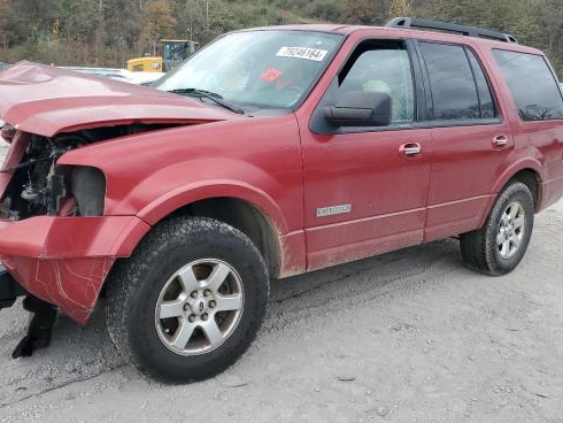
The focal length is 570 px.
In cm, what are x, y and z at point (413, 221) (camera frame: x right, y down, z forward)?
(92, 7, 407)

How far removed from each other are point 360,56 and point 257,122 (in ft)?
3.37

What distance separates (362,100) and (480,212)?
6.53ft

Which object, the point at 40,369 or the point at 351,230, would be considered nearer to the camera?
the point at 40,369

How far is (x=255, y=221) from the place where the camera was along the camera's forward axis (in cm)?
330

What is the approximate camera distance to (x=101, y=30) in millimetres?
58402

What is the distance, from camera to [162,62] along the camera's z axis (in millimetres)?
29986

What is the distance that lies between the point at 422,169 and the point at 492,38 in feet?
6.78

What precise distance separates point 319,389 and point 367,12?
82.4 metres

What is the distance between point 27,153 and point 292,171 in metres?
1.49

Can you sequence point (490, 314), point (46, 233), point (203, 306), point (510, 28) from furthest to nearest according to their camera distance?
1. point (510, 28)
2. point (490, 314)
3. point (203, 306)
4. point (46, 233)

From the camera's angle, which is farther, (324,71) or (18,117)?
(324,71)

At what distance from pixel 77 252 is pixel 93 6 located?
65.4 meters

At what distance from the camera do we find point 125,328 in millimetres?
2705

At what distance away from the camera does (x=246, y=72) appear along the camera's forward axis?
3790 millimetres

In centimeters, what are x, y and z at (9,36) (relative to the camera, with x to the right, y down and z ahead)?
(-2642, -1703, 5363)

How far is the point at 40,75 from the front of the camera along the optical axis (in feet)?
10.8

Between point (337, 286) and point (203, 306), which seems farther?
point (337, 286)

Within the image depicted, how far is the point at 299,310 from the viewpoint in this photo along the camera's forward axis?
13.1ft

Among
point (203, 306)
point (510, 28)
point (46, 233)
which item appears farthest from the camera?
point (510, 28)

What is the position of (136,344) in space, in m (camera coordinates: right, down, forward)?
(-0.70, 0.64, 2.74)

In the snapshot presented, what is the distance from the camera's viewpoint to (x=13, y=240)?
97.9 inches

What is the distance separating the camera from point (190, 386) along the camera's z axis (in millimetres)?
2985
